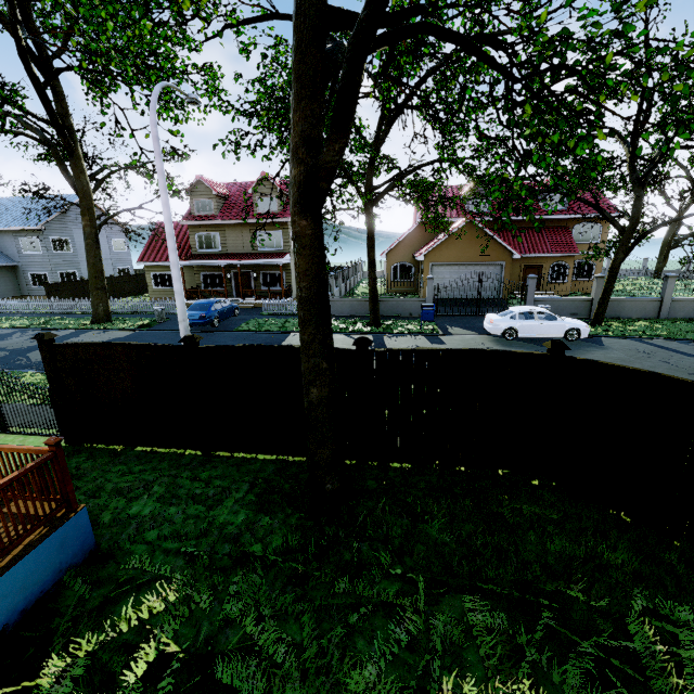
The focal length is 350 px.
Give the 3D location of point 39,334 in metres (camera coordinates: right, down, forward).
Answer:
(-6.38, -0.26, 7.20)

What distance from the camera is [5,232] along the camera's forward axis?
30.6 metres

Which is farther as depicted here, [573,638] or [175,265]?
[175,265]

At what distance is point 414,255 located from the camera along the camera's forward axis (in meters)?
27.1

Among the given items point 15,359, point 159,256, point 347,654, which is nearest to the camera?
point 347,654

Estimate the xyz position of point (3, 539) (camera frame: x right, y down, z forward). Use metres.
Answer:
(-4.24, 2.38, 4.29)

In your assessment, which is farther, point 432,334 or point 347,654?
point 432,334

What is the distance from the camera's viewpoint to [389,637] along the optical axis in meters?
3.84

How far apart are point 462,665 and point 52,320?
95.4 feet

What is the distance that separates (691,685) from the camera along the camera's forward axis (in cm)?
333

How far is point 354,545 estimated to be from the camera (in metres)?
5.03

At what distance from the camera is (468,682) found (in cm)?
342

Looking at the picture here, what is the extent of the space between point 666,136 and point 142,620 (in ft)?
31.2

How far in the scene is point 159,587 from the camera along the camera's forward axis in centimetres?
446

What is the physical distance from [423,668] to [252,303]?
24518mm

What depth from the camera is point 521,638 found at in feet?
12.2

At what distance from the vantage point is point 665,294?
1975cm

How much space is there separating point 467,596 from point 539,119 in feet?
21.5

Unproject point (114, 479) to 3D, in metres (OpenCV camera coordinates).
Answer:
(-4.45, 2.54, 6.64)

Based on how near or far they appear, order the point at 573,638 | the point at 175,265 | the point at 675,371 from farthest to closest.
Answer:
the point at 675,371 > the point at 175,265 > the point at 573,638

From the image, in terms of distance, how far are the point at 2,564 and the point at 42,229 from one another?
1450 inches

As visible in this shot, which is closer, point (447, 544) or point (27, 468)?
point (27, 468)

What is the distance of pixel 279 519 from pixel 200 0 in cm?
896
